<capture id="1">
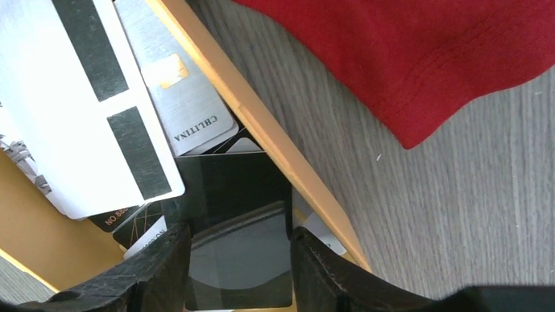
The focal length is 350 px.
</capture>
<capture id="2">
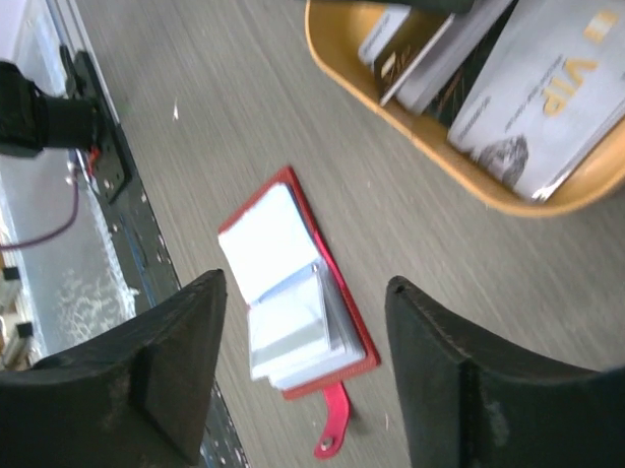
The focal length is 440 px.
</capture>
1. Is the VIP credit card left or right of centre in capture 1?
Left.
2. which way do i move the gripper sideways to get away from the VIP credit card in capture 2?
Left.
